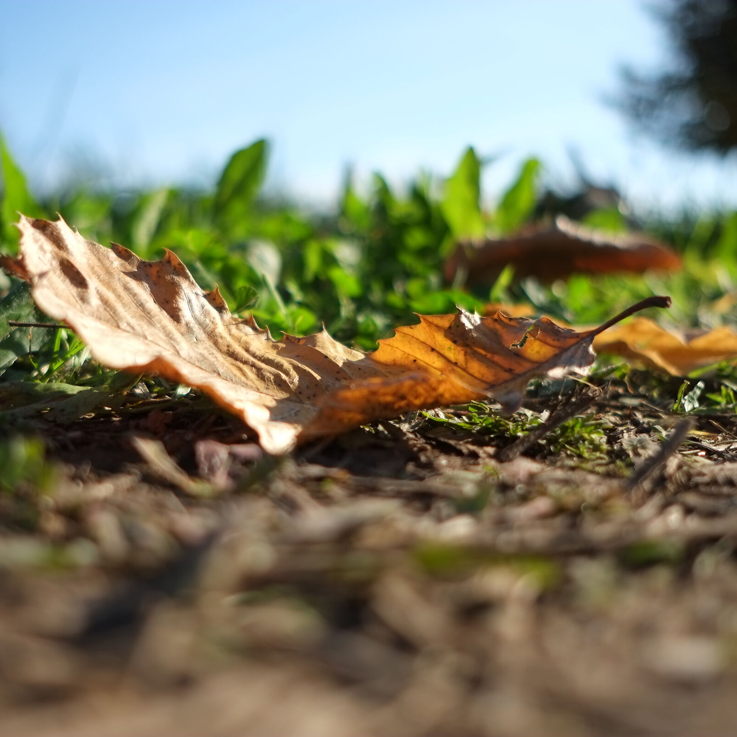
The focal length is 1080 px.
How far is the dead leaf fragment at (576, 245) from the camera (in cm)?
41.0
